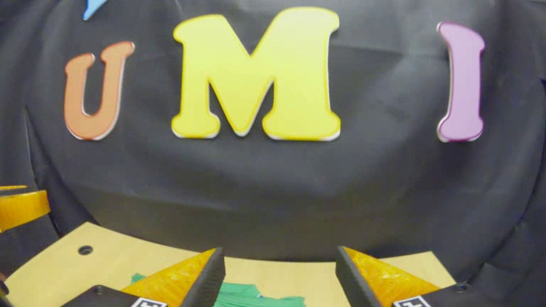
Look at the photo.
Need depth of the point at (414, 271) from the camera. Use centimeters. about 41.5 cm
Need depth of the point at (249, 71) from the camera. Use centimeters. about 40.8 cm
Need depth of the point at (115, 57) from the camera. Use centimeters. about 42.5 cm
Need depth of the point at (99, 154) from the camera. Use centimeters. about 46.8 cm
Need depth of the point at (129, 44) from the camera. Use centimeters. about 41.8 cm
Need depth of the point at (301, 209) from the camera. Use centimeters. about 45.7 cm
How far off is the point at (384, 128) from whoever took this picture? Use centimeters. about 39.5 cm
In three-dimensional space, how far apart are the point at (129, 44) and the point at (249, 71)? Use centimeters. about 33.7 cm
